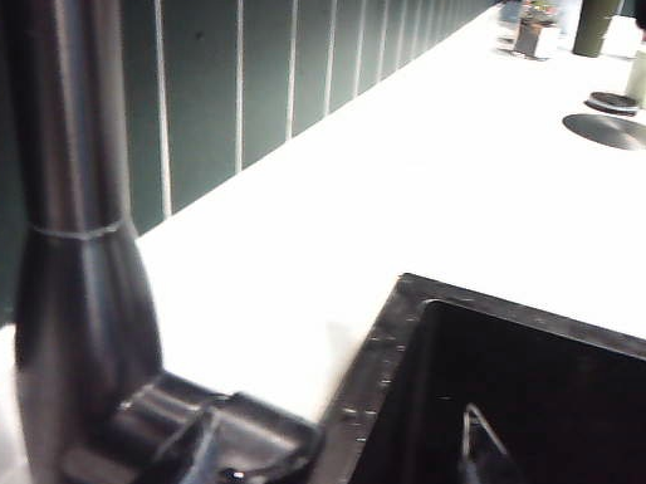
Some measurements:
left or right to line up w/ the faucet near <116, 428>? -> Pretty sure it's left.
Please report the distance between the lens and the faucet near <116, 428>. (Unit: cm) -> That's 16.1 cm.
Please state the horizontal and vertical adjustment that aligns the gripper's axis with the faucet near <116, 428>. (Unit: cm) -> The gripper should go 7.0 cm to the left and 5.4 cm down.
